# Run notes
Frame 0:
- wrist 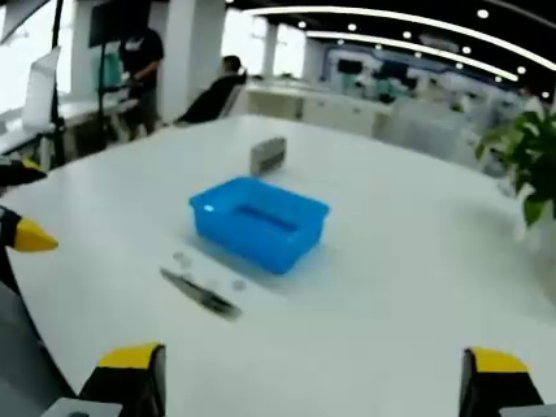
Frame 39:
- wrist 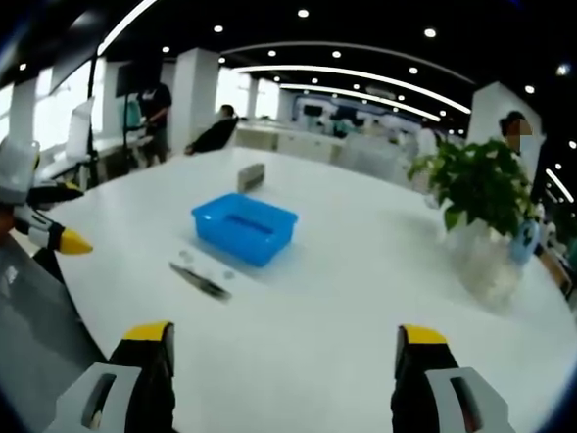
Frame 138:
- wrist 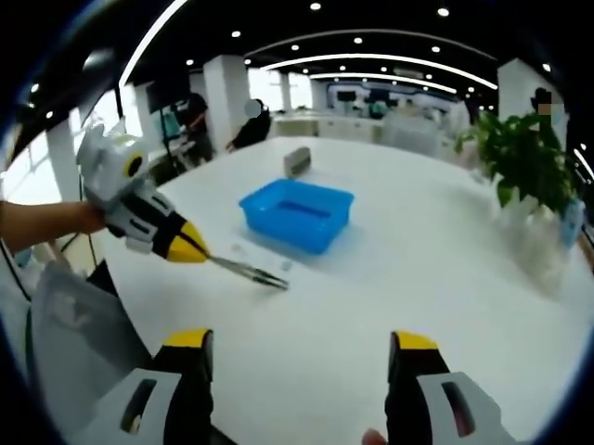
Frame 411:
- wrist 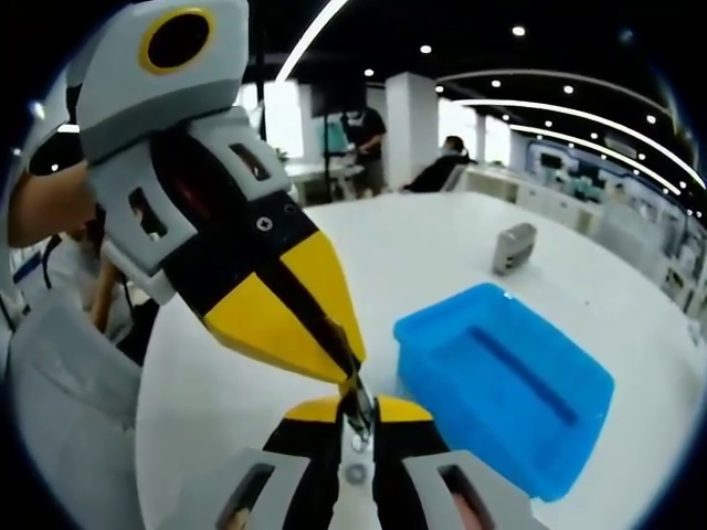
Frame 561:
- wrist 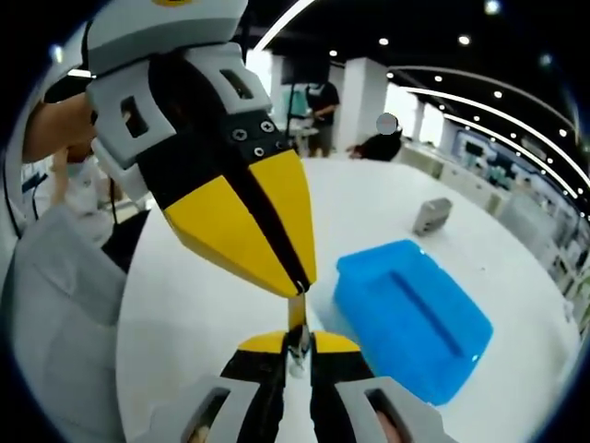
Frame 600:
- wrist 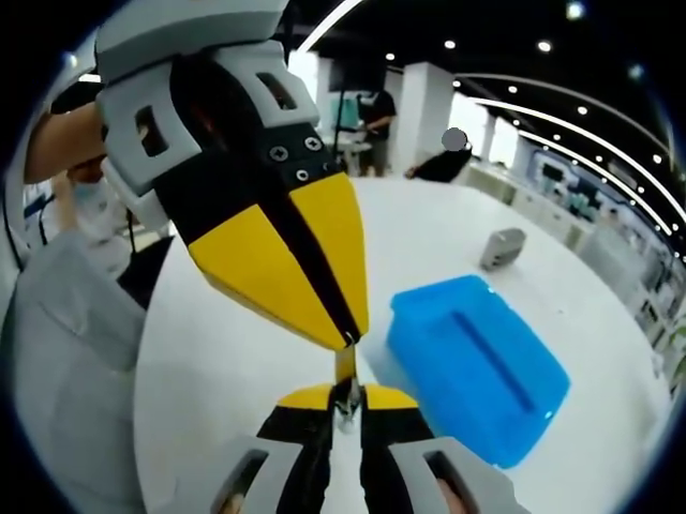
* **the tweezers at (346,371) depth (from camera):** 3 in
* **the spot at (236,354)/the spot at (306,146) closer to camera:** the spot at (306,146)
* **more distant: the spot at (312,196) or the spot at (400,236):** the spot at (400,236)
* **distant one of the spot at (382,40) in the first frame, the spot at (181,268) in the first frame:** the spot at (382,40) in the first frame
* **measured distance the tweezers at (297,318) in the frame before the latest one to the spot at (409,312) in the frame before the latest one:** 7 in
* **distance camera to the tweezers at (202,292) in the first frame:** 12 in
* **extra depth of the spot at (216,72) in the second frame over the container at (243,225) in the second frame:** 115 in
